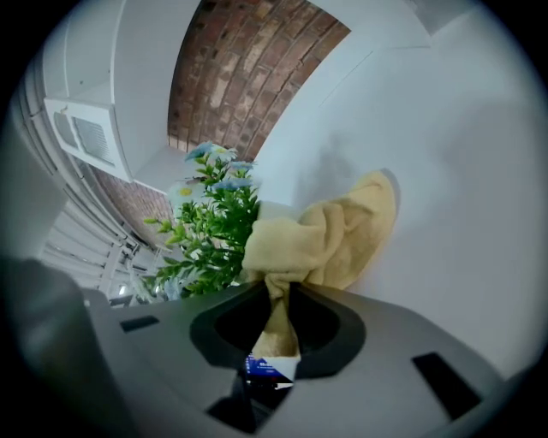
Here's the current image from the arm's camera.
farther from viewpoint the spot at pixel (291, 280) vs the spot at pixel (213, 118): The spot at pixel (213, 118)
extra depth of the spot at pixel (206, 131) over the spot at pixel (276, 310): 38.4 cm
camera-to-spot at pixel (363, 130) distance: 15.7 cm
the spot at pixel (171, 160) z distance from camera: 44.4 cm
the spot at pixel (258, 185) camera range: 63.4 cm
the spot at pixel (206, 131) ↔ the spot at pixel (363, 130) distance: 61.8 cm
